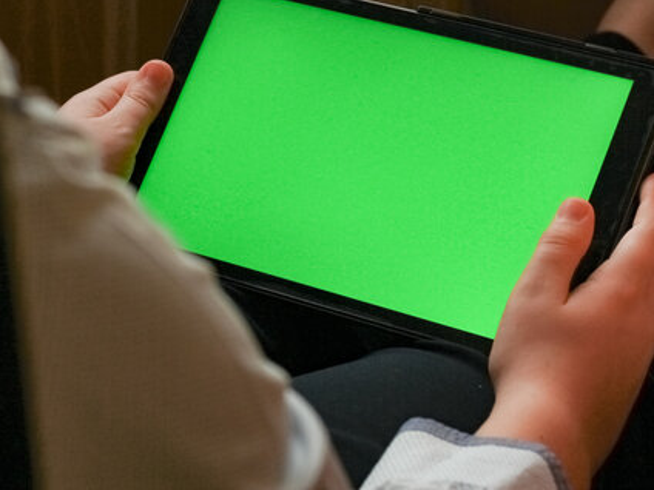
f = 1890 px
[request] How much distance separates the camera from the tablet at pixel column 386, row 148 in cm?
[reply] 88.0
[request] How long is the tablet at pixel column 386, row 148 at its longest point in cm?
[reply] 23.0
